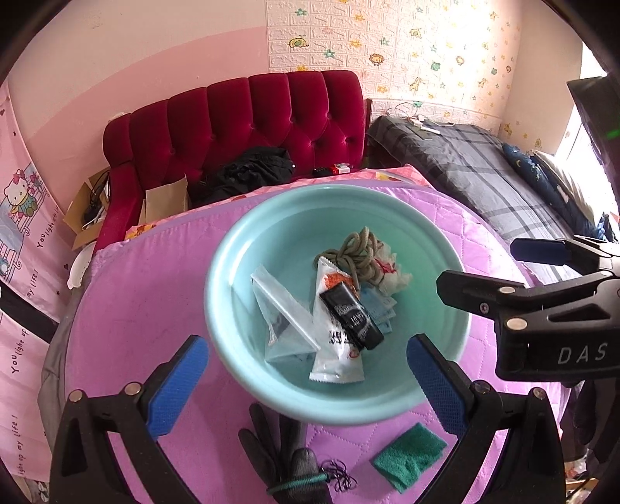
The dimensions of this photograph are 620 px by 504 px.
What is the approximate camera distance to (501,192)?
2.700 ft

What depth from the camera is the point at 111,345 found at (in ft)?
0.825

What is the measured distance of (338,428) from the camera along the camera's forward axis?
0.717 ft

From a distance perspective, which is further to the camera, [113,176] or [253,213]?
[113,176]

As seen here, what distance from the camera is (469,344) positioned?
0.257 meters

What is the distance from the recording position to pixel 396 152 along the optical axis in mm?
1056

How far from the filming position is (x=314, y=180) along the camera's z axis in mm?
488

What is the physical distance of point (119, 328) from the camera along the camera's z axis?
10.51 inches

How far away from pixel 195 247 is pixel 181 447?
0.295m

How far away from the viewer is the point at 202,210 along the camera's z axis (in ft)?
1.329

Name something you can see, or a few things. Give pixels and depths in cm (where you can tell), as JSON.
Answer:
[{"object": "black pouch", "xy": [351, 314], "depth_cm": 23.2}, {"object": "clear plastic bag", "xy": [283, 314]}, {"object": "thin black hair tie", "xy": [339, 475]}, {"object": "olive rope coil", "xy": [359, 252]}, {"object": "white snack packet", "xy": [337, 349], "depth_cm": 22.2}, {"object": "white brick-pattern wall", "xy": [407, 50]}]

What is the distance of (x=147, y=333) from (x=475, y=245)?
54.2 centimetres

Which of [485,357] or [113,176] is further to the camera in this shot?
[113,176]

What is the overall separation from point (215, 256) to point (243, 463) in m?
0.231

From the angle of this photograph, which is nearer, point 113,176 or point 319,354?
point 319,354

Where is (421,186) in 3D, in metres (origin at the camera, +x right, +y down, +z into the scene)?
(0.242, -0.171, 0.436)

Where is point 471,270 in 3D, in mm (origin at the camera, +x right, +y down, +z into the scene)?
(268, 2, 318)

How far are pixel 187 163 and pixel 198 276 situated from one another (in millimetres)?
791
